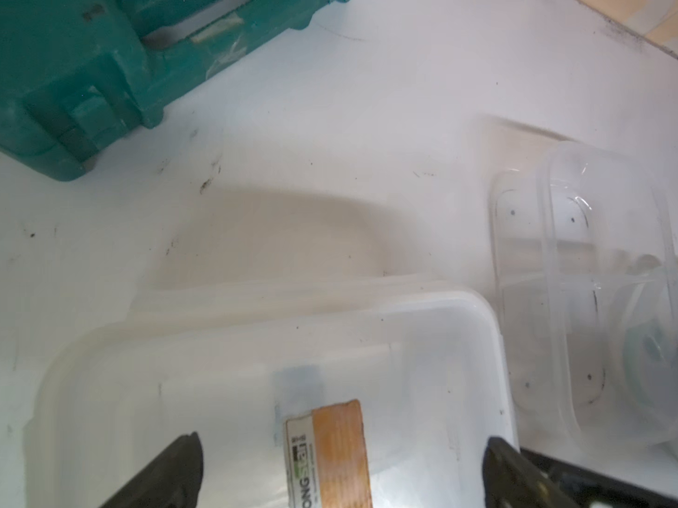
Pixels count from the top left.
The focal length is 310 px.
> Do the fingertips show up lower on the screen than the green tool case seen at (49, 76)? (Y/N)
Y.
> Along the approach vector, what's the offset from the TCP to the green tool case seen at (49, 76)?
76 millimeters ahead.
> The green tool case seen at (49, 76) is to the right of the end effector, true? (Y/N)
N
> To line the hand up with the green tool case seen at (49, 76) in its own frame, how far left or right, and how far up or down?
Move the gripper 112 millimeters left and 99 millimeters up.
